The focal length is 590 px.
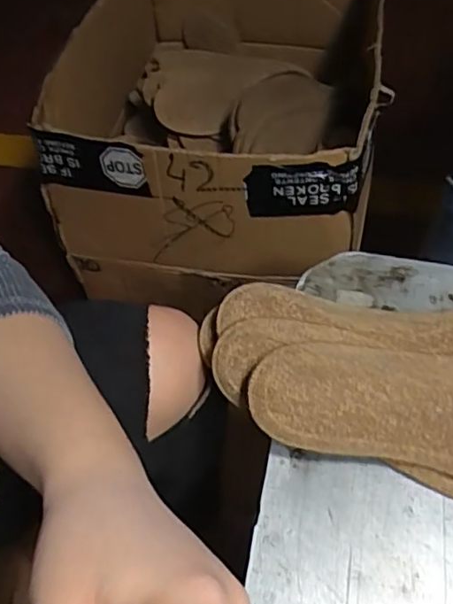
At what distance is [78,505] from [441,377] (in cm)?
23.2

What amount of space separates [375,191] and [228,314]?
0.852m

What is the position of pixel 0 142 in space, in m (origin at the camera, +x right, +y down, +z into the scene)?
(-0.465, -0.329, 1.228)

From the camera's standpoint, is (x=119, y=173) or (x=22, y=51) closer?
(x=119, y=173)

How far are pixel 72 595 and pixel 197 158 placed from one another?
47.1 cm

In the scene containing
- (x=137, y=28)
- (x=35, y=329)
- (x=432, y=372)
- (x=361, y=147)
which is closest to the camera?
(x=35, y=329)

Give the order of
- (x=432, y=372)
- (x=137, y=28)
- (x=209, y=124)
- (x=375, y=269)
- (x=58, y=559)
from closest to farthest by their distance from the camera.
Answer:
(x=58, y=559) < (x=432, y=372) < (x=375, y=269) < (x=209, y=124) < (x=137, y=28)

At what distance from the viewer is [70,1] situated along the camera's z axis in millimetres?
1366

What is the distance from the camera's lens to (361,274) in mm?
463

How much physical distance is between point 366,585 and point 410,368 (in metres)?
0.128

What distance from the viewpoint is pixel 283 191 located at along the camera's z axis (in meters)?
0.625

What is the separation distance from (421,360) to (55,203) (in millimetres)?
486

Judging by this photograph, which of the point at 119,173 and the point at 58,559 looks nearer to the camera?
the point at 58,559

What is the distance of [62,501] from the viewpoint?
22.7 centimetres

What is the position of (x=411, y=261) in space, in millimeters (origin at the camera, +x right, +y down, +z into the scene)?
(147, -32, 468)

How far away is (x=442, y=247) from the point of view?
573 millimetres

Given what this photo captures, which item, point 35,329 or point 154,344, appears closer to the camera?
point 35,329

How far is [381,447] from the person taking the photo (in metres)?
0.355

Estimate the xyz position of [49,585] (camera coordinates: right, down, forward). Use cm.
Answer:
(-6.0, 9.6, 20.1)

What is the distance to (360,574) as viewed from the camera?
337mm

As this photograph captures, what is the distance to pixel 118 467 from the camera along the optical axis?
242 millimetres

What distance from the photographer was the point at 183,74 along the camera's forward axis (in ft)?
2.712

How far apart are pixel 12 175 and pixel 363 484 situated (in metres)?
1.084
